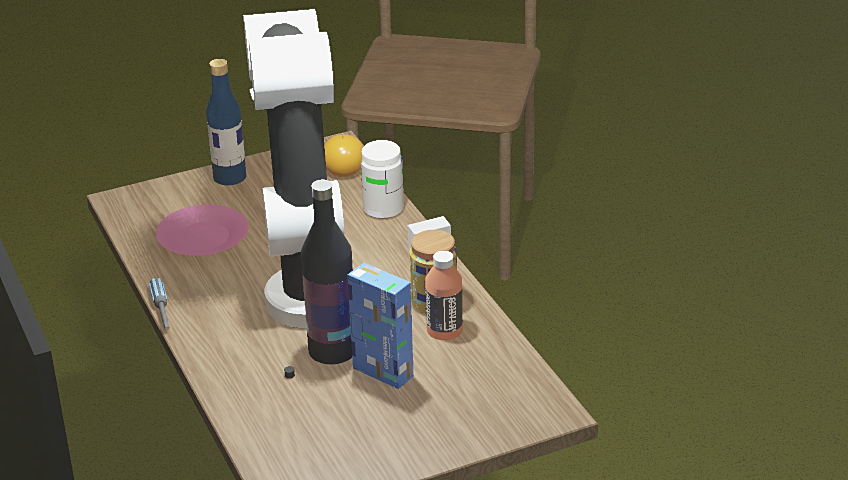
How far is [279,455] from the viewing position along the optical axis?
2473mm

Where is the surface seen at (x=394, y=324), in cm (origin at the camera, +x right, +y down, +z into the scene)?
(-4.3, 12.4, 252.5)

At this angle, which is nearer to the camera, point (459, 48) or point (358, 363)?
point (358, 363)

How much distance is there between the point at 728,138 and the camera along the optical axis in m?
4.928

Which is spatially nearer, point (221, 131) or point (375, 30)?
point (221, 131)

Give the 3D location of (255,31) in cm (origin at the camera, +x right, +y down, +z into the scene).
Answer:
(-27.1, -33.6, 277.6)

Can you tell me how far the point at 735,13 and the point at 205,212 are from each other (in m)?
3.018

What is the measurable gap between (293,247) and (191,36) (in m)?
3.004

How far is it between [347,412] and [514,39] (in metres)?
3.074

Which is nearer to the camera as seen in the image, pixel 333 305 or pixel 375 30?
pixel 333 305

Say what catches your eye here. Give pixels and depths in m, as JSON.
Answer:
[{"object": "bottle", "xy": [326, 282], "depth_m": 2.559}]

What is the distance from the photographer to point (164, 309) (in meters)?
2.750

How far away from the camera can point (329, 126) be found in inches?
198.27

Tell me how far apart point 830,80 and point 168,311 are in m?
2.986

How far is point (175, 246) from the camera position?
9.531 feet

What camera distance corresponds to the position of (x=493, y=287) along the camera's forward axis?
434.8 cm

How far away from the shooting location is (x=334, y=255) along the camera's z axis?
8.339 ft

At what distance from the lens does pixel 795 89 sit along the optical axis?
515.5 cm
